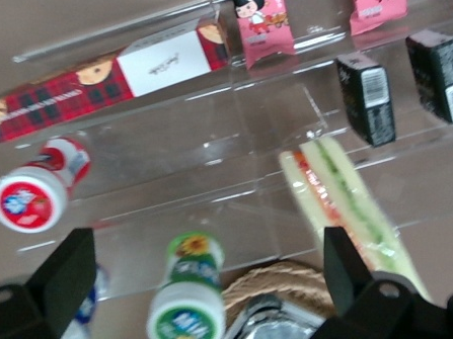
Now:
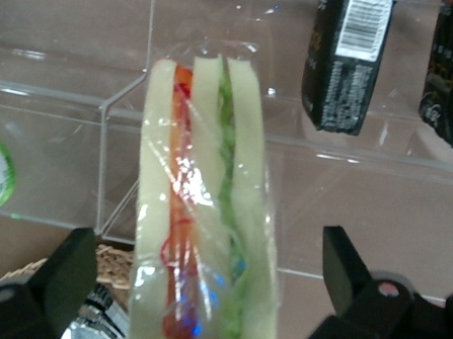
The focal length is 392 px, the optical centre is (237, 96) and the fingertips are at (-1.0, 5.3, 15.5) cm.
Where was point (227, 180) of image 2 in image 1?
[350, 200]
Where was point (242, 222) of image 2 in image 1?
[368, 215]
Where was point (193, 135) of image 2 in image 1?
[321, 184]
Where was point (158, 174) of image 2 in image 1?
[316, 210]
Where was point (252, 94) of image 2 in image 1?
[338, 151]
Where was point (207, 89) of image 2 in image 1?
[315, 159]
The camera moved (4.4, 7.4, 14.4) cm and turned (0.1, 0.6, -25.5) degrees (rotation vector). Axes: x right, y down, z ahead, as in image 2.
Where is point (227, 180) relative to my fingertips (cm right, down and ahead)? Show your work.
Same point in image 1: (350, 200)
Lens distortion: small
Without the rotation = (350, 200) rotated by (-0.1, -0.6, 25.5) degrees = (290, 238)
Shift in x = 290 - 227 = 63 px
Pixels from centre = 290 - 237 = 53 px
Depth = (focal length * move right - pixels from centre * move ahead) / shift = (392 * 4.4 - 53 * 14.4) / 63 = (1724.8 - 763.2) / 63 = 961.6 / 63 = 15.3 cm
Right of the camera = (x - centre x) * depth / focal length = (227 - 237) * 15.3 / 392 = -0.4 cm
Down from the camera = (y - centre y) * depth / focal length = (180 - 96) * 15.3 / 392 = 3.3 cm
From the fingertips = (right, down, depth) - fingertips = (-0.4, 3.3, 15.3) - (-1.0, 5.3, 15.5) = (0.6, -2.0, -0.2) cm
Is that point where the fingertips would close? no
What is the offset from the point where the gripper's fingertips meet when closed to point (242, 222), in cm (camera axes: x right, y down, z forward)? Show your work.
Same point in image 1: (368, 215)
Lens distortion: small
Without the rotation = (368, 215) rotated by (-0.1, -0.6, 25.5) degrees = (300, 259)
Shift in x = 300 - 242 = 58 px
Pixels from centre = 300 - 237 = 63 px
Depth = (focal length * move right - pixels from centre * move ahead) / shift = (392 * 4.4 - 63 * 14.4) / 58 = (1724.8 - 907.2) / 58 = 817.6 / 58 = 14.1 cm
Right of the camera = (x - centre x) * depth / focal length = (242 - 237) * 14.1 / 392 = 0.2 cm
Down from the camera = (y - centre y) * depth / focal length = (222 - 96) * 14.1 / 392 = 4.5 cm
From the fingertips = (right, down, depth) - fingertips = (0.2, 4.5, 14.1) - (-1.0, 5.3, 15.5) = (1.2, -0.8, -1.4) cm
Is that point where the fingertips would close? yes
